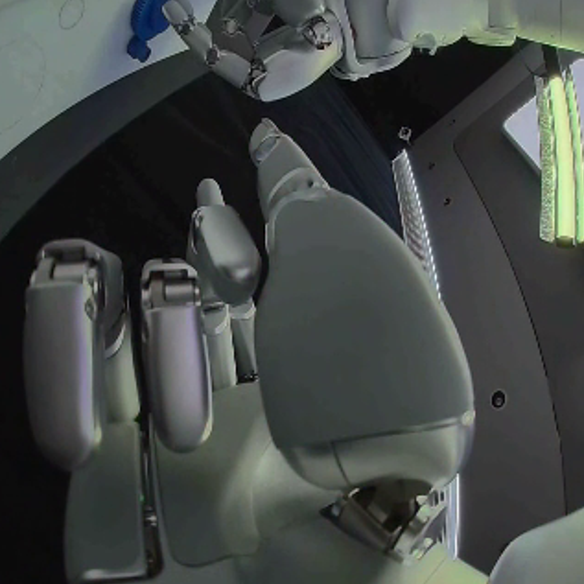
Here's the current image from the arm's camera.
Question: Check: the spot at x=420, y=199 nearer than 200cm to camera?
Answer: no

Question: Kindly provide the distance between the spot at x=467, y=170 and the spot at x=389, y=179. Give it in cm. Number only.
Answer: 88.0

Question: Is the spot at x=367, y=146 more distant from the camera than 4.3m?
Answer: no

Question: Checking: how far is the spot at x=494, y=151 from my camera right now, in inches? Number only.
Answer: 71.0

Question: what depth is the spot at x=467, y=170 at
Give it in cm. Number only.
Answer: 200.5

